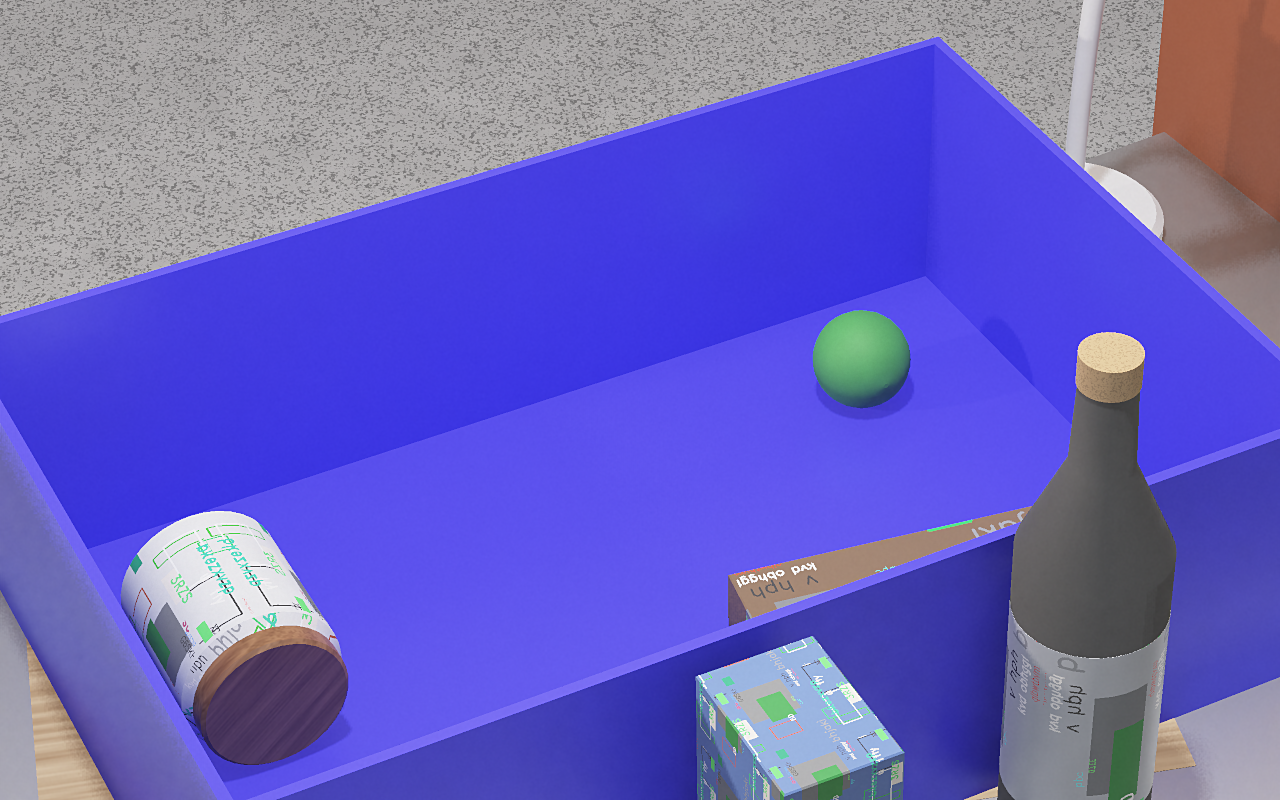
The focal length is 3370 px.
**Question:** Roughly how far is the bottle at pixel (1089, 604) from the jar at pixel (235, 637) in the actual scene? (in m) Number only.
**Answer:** 0.43

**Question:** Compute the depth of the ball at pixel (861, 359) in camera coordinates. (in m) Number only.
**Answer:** 1.92

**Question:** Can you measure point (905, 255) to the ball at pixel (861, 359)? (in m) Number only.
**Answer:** 0.14

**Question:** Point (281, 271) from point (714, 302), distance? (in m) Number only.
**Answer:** 0.29

